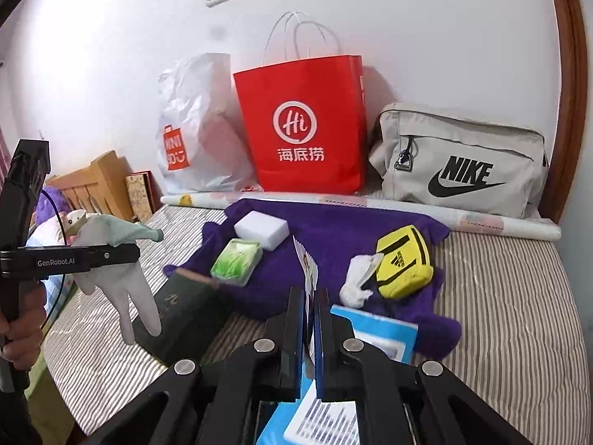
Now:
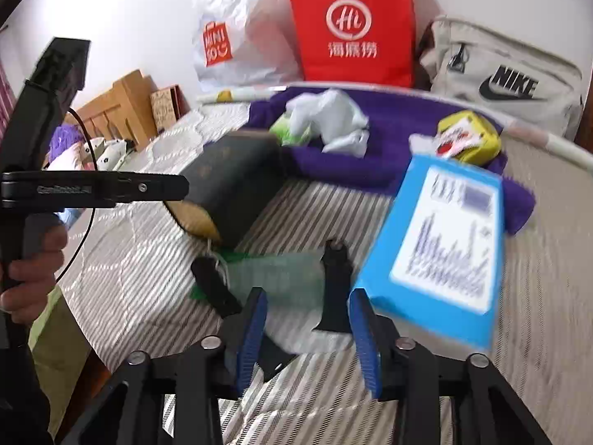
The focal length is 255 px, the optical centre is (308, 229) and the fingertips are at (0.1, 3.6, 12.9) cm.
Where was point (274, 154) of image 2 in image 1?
[214, 299]
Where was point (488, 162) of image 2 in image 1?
[419, 290]
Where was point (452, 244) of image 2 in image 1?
[339, 412]
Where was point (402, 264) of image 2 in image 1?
[293, 427]
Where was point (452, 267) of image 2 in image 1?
[335, 431]
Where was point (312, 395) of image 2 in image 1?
out of view
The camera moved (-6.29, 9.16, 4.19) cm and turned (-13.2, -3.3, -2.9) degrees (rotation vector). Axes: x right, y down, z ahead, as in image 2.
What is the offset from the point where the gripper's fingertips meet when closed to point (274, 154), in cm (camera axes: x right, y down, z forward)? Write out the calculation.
In image 1: (214, 299)
Lens distortion: too large to triangulate
Depth by eye ≈ 25.8 cm
Right of the camera ≈ -3.6 cm
Down from the camera ≈ -7.9 cm
Offset = (right, down, depth) - fingertips = (-3.6, -7.9, 25.8) - (0.1, 3.6, 12.9) = (-3.7, -11.5, 12.9) cm
Between the fingers? no
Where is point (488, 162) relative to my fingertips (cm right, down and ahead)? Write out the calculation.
In image 1: (419, 290)
Lens distortion: too large to triangulate
Depth by eye ≈ 23.2 cm
Right of the camera ≈ 20.7 cm
Down from the camera ≈ -7.7 cm
Offset = (right, down, depth) - fingertips = (20.7, -7.7, 23.2) - (0.1, 3.6, 12.9) = (20.6, -11.3, 10.3) cm
Between the fingers? no
